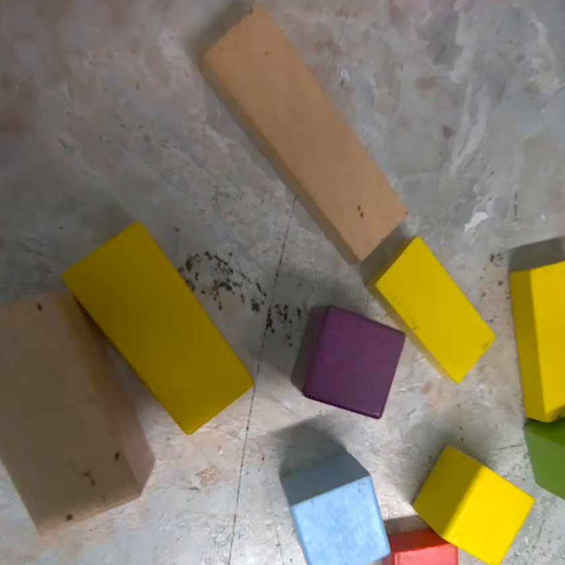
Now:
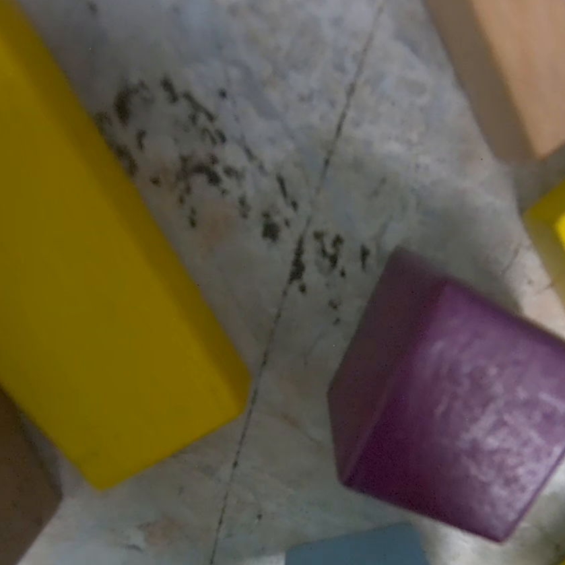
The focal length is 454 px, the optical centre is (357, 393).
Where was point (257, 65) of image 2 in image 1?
[244, 242]
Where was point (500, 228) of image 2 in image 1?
[358, 292]
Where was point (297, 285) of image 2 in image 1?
[270, 329]
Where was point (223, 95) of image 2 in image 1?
[230, 254]
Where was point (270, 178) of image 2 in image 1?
[253, 284]
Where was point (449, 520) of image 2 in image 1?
[352, 408]
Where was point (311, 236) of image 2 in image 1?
[273, 306]
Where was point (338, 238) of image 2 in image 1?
[286, 306]
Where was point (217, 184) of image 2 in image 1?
[230, 290]
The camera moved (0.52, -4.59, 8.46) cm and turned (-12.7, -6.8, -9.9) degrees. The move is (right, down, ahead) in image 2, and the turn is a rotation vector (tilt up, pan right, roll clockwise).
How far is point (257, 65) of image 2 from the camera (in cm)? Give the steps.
In image 1: (244, 242)
Lens distortion: small, but non-square pixels can throw off triangulation
Depth by eye: about 6.7 cm
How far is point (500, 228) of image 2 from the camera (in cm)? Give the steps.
In image 1: (358, 292)
Lens distortion: small, but non-square pixels can throw off triangulation
Depth by eye: about 8.0 cm
